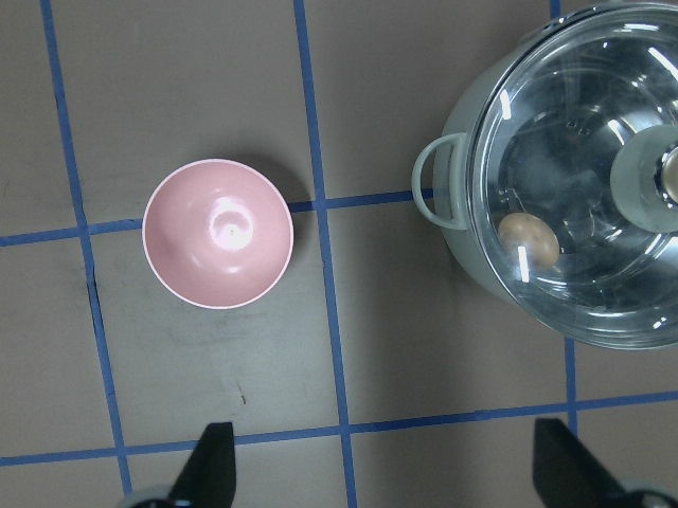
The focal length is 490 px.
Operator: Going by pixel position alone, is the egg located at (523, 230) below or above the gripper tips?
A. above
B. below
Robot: A
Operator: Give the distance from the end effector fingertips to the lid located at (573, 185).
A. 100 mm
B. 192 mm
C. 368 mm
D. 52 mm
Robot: C
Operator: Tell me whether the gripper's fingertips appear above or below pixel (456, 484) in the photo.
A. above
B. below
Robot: A
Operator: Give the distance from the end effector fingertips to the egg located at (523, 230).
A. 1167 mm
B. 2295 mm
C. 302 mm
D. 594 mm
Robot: C
